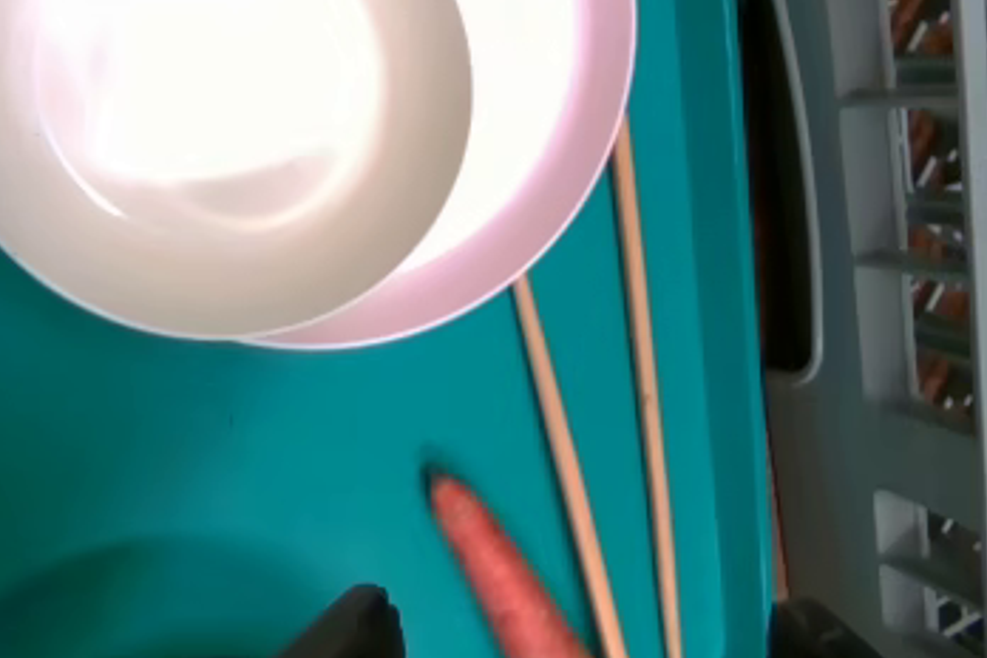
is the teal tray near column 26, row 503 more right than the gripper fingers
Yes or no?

No.

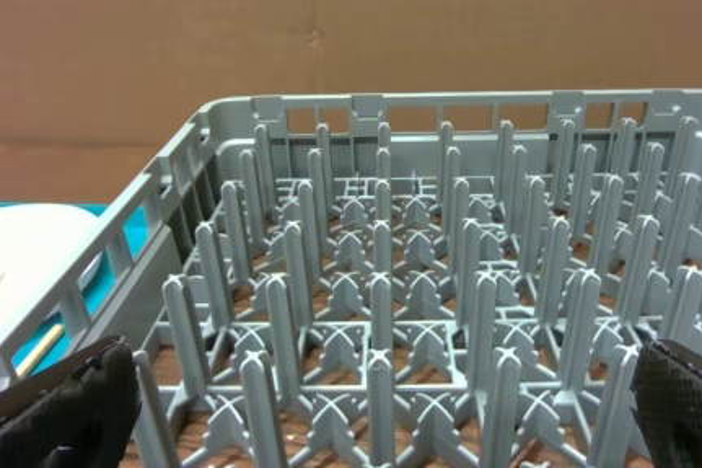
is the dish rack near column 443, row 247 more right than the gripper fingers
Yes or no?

Yes.

